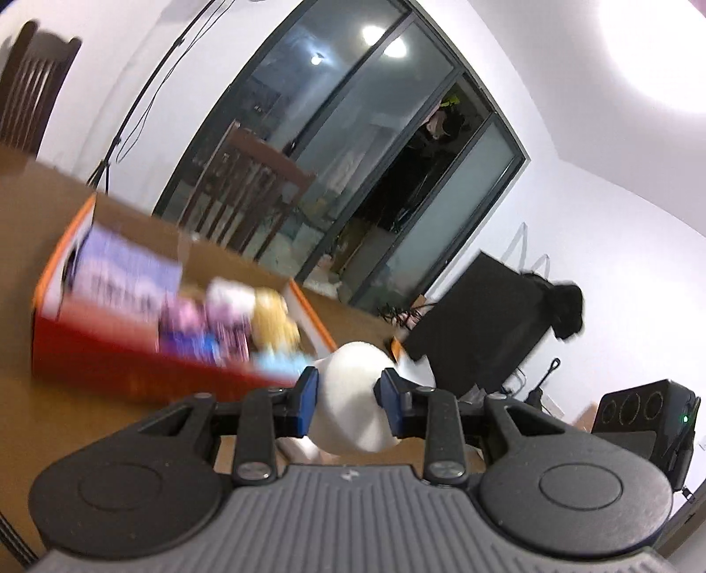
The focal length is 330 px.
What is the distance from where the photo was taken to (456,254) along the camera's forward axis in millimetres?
2865

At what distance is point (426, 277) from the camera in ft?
9.716

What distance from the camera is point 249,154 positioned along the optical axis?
1.117 meters

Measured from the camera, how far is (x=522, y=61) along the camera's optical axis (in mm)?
1812

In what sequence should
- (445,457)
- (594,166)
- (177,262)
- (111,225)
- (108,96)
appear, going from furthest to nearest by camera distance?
(594,166), (108,96), (177,262), (111,225), (445,457)

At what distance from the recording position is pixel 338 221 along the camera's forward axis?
2.296 m

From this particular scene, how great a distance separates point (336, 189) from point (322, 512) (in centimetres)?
229.6

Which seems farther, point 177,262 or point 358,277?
point 358,277

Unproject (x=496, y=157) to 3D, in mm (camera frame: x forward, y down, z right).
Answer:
(2528, -1221, 1273)

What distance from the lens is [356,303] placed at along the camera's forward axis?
2.832m

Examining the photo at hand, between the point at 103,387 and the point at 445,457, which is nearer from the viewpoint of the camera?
the point at 445,457

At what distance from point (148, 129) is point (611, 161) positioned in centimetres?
338.8

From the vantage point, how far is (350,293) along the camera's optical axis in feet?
9.421

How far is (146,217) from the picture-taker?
0.345 metres

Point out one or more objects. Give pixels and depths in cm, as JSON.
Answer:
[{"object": "white soft ball", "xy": [353, 396], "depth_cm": 14.4}]

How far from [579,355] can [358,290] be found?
6.268 ft

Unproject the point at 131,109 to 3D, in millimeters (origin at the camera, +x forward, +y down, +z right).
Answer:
(1122, -887, -1049)

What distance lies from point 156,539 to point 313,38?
219.6 centimetres
